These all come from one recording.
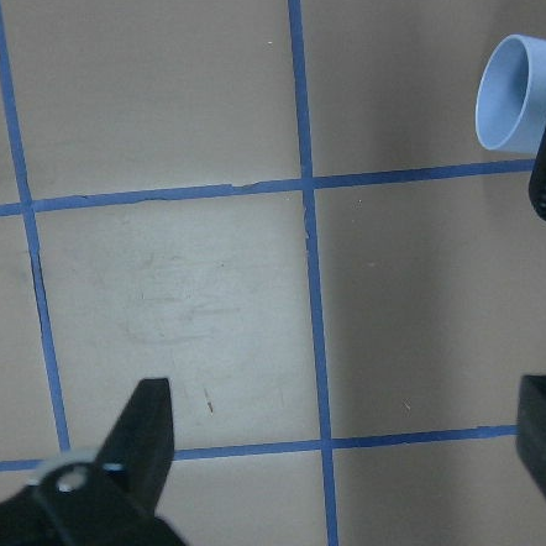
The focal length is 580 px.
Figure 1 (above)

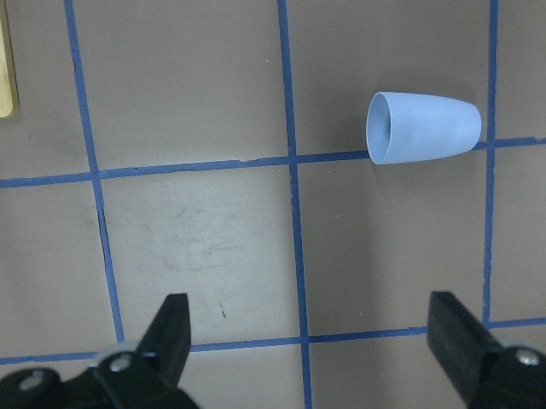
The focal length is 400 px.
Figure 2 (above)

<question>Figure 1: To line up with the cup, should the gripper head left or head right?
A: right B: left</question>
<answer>A</answer>
